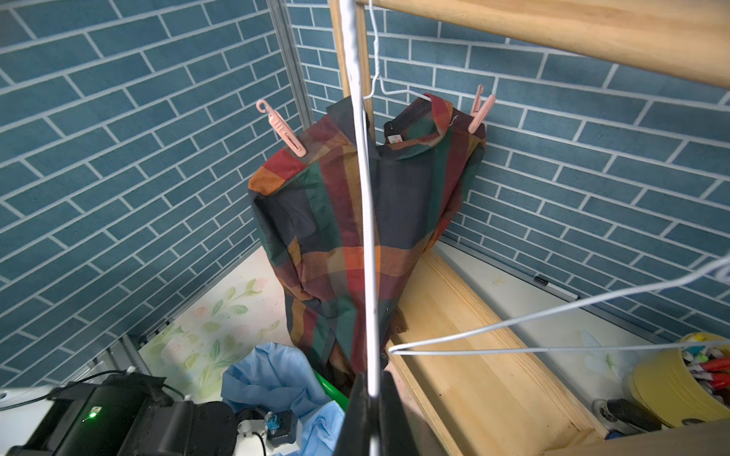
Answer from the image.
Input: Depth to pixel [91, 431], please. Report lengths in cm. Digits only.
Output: 24.5
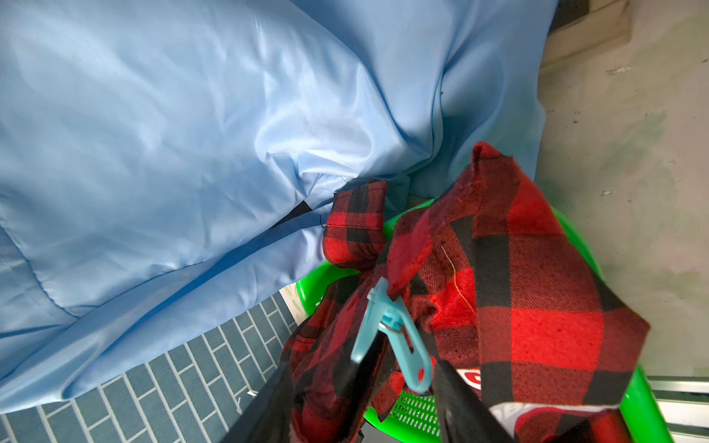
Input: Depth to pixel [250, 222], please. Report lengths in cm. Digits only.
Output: 25.1
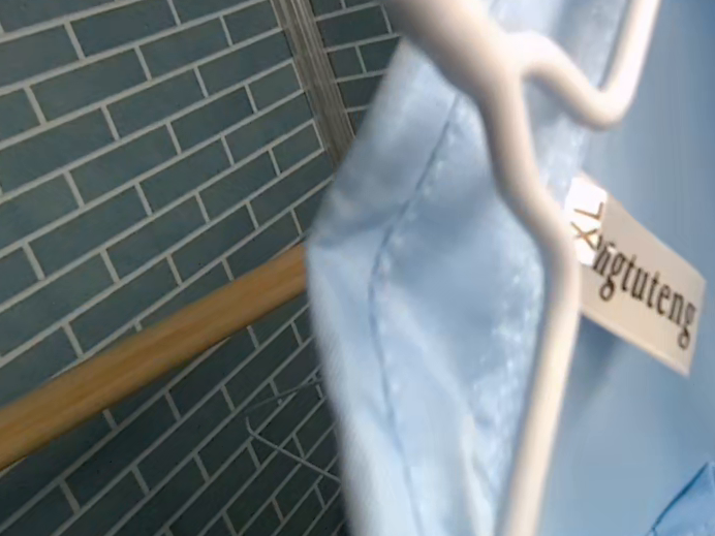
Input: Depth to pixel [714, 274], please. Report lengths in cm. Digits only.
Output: 13.6
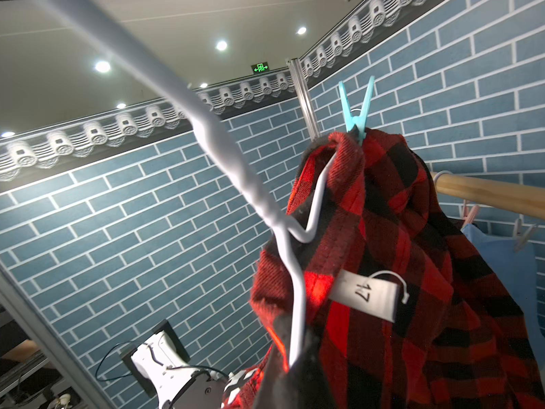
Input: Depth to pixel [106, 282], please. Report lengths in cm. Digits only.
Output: 68.8
